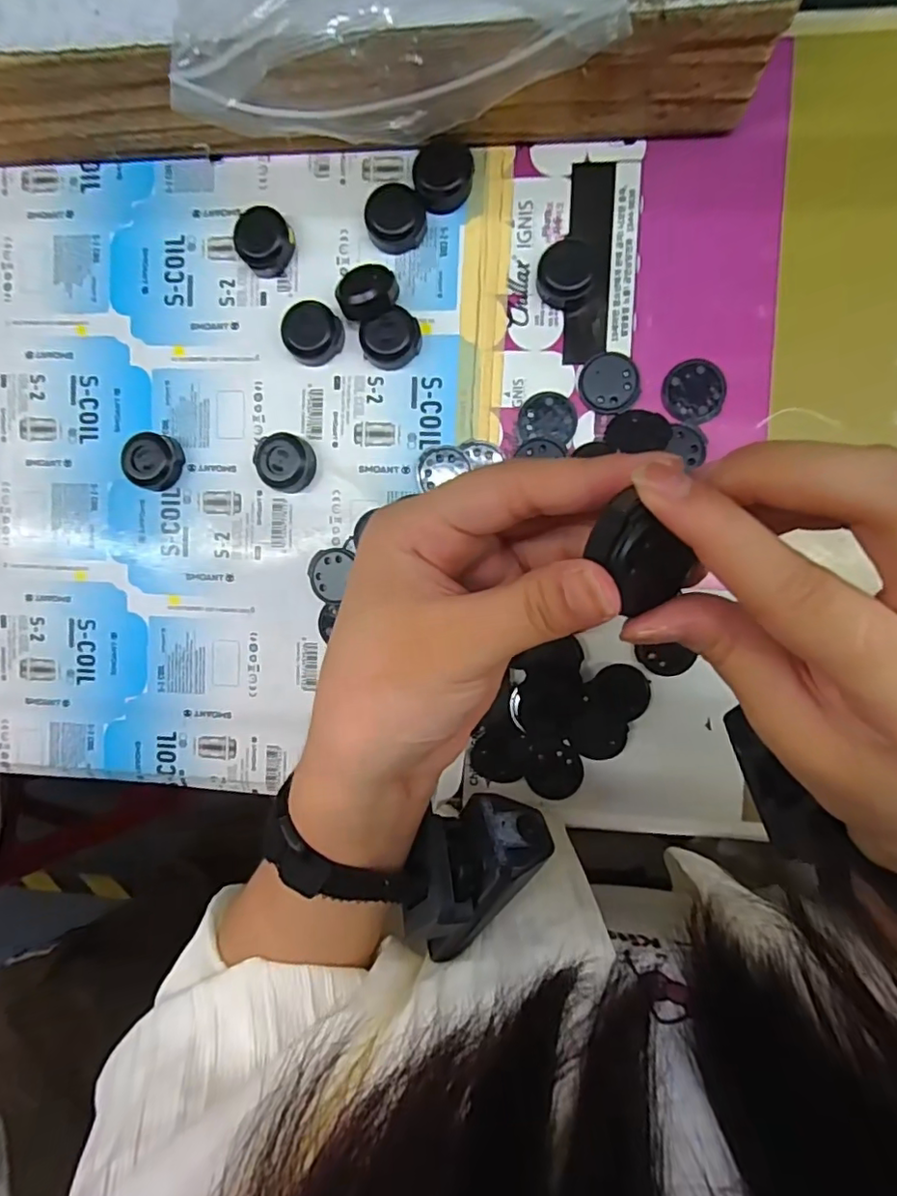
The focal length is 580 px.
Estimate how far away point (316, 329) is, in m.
0.30
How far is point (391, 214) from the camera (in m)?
0.29
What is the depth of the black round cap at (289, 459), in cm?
30.8
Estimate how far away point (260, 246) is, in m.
0.30
